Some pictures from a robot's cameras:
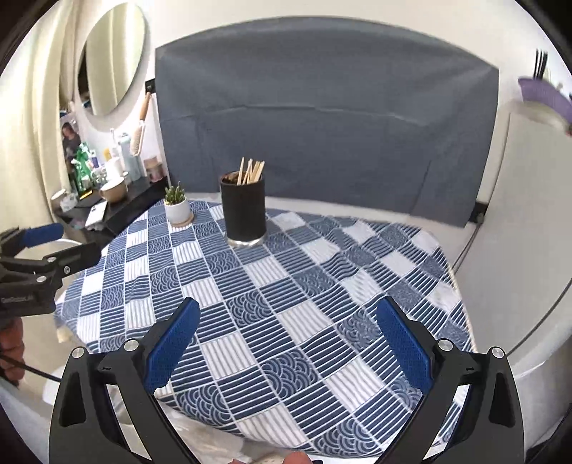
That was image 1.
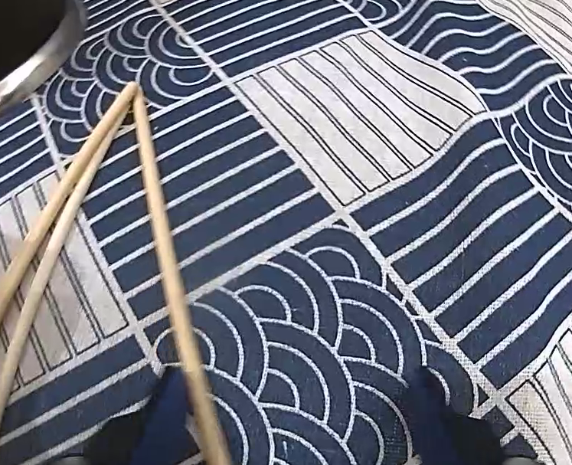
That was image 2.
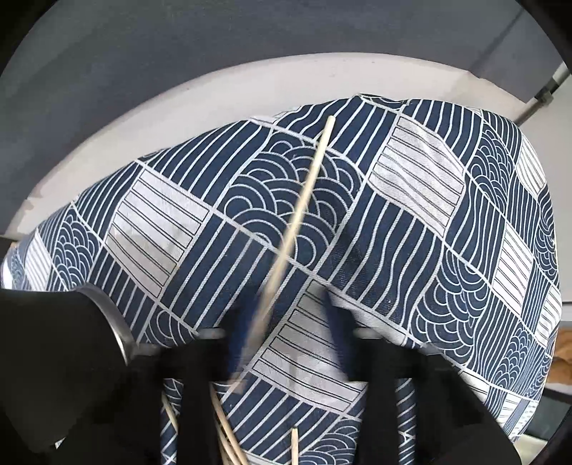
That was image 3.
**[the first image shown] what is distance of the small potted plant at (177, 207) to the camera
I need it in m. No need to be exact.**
0.58

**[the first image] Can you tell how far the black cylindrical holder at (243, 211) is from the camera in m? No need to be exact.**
0.49

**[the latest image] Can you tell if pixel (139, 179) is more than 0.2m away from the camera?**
no

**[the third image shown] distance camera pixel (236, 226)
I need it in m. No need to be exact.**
0.13

